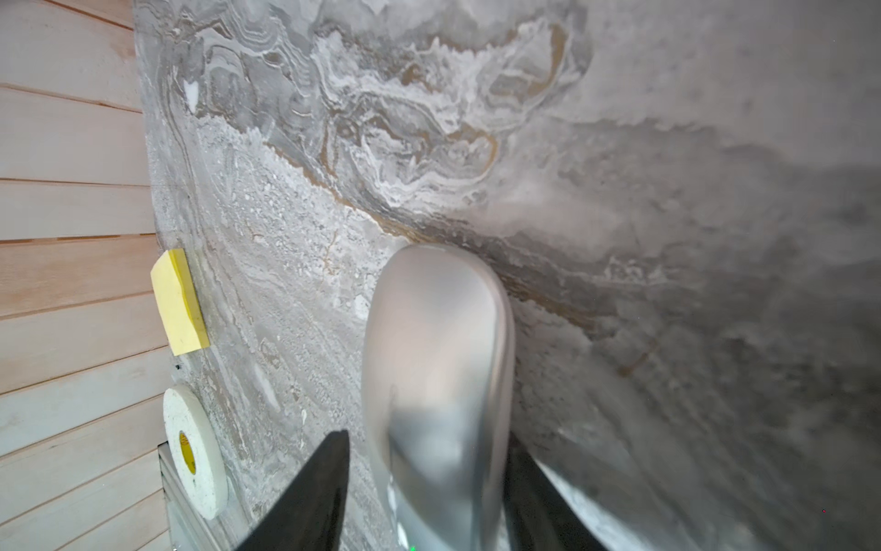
distance, fingertips to the silver-grey mouse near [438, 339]: 0.038 meters.
